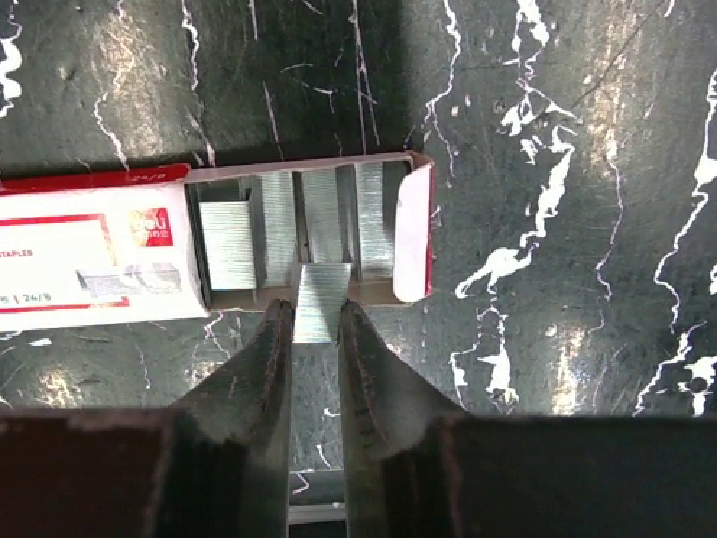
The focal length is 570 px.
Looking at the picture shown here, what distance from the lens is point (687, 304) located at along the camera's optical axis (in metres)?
0.17

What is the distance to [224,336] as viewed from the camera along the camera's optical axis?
0.17 m

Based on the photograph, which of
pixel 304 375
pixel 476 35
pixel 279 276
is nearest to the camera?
pixel 476 35

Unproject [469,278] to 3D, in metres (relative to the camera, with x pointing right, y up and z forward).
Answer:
(0.031, -0.003, 0.162)

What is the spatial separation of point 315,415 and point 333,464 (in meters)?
0.02

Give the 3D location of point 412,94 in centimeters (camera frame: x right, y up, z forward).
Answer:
(1.3, 4.1, 13.4)

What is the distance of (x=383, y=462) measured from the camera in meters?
0.05

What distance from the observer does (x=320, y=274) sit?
0.14 meters

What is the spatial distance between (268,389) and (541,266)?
99 millimetres

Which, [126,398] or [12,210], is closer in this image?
[12,210]

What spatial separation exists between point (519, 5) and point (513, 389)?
0.376ft

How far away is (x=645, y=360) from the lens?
182mm

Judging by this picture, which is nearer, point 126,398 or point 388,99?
point 388,99

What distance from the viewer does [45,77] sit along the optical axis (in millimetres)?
125

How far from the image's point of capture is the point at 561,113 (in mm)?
139

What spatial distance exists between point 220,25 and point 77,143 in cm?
4.6

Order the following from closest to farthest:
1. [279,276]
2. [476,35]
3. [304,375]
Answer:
1. [476,35]
2. [279,276]
3. [304,375]

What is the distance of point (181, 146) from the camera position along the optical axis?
13.6 centimetres

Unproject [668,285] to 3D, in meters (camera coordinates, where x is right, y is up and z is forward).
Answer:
(0.089, -0.005, 0.168)

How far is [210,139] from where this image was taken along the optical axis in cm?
13.6

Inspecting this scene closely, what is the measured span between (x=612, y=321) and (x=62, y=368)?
166mm

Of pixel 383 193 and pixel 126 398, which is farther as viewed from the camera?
pixel 126 398

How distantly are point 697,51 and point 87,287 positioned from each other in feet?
0.52
